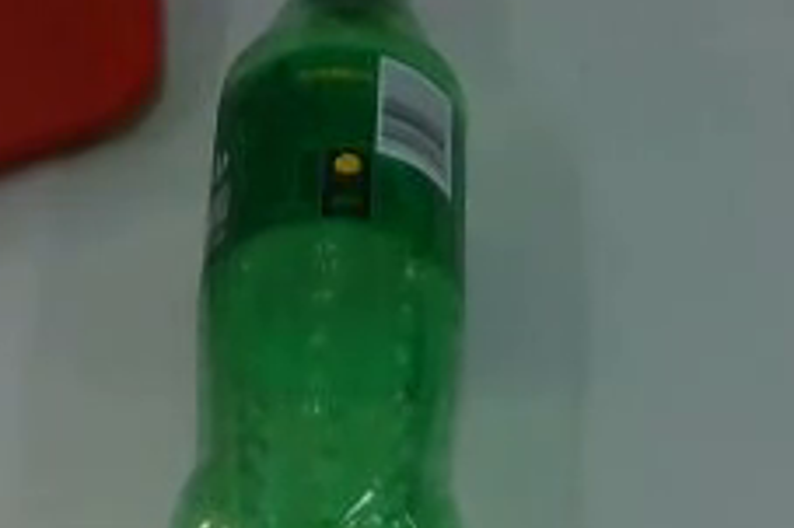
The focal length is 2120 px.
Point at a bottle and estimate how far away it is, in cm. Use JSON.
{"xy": [316, 526], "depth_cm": 42.6}
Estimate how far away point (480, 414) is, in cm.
51.0
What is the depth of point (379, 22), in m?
0.52
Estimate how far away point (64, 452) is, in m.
0.51
